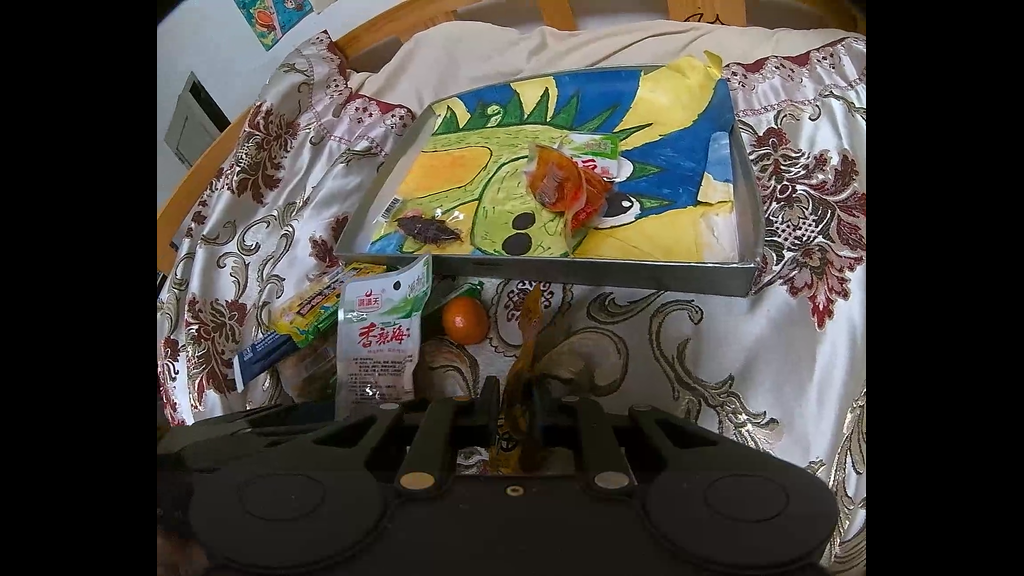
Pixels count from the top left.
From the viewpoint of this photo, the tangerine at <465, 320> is 21.7 centimetres away.
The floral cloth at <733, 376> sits 13.0 centimetres from the camera.
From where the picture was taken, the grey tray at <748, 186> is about 16.6 centimetres away.
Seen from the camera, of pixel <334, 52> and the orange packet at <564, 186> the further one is pixel <334, 52>.
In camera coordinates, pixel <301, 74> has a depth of 36.7 centimetres.
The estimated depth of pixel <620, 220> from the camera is 22.4 centimetres.
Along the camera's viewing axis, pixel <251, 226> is 35.9 centimetres out.
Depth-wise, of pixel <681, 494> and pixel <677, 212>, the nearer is pixel <681, 494>.
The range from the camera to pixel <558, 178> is 19.1 centimetres.
